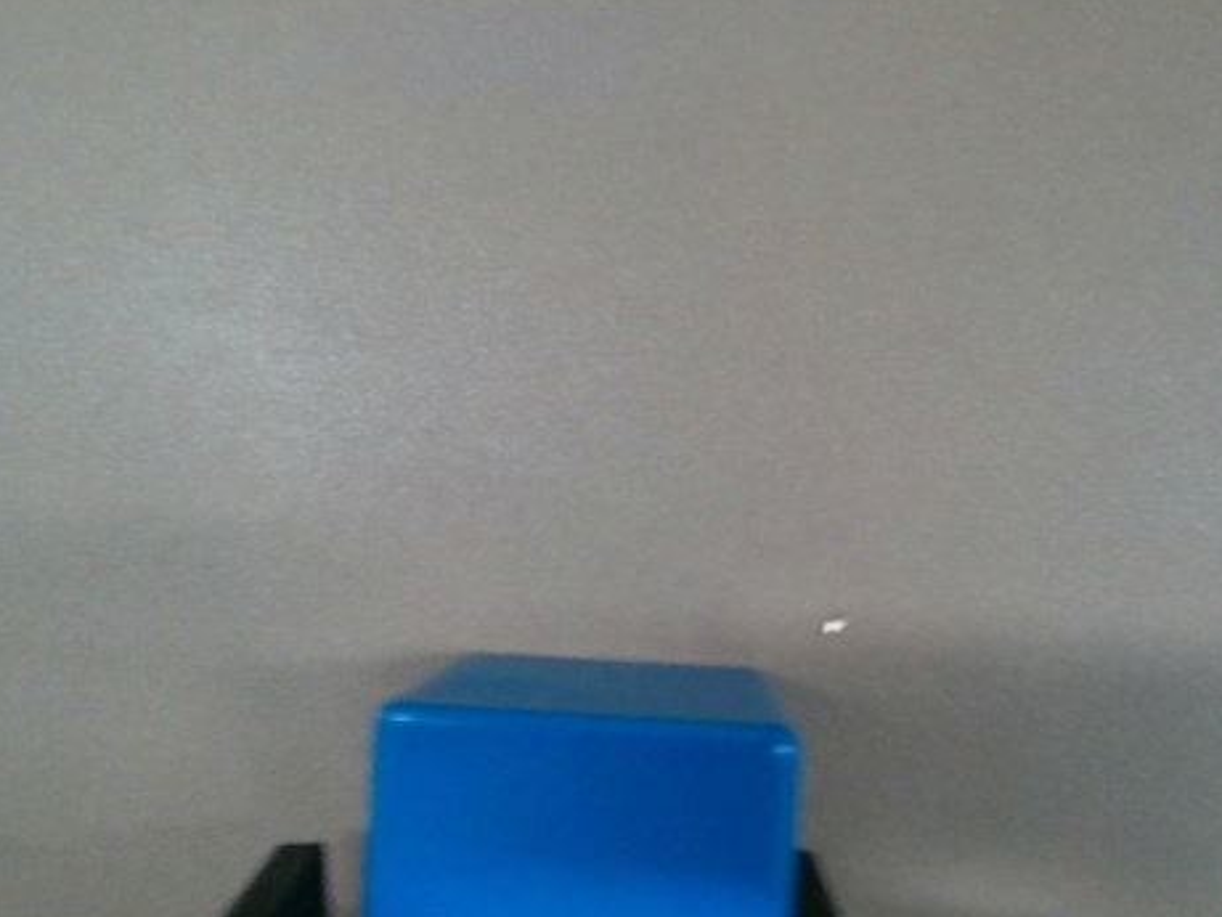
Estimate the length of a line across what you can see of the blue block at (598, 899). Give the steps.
Actual size ≈ 5.0 cm
Edges: (365, 886), (791, 911)
Apparent size = √((791 − 365)² + (911 − 886)²) = 427 px
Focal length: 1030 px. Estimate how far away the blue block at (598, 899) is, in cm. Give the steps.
Distance = focal length × actual size ÷ apparent size = 1030 × 5.0 ÷ 427 = 12.1 cm
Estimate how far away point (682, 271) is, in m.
0.165
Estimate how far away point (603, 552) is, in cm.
16.6
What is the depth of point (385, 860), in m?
0.120
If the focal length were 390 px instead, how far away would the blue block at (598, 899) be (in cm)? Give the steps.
Distance = focal length × actual size ÷ apparent size = 390 × 5.0 ÷ 427 = 4.6 cm
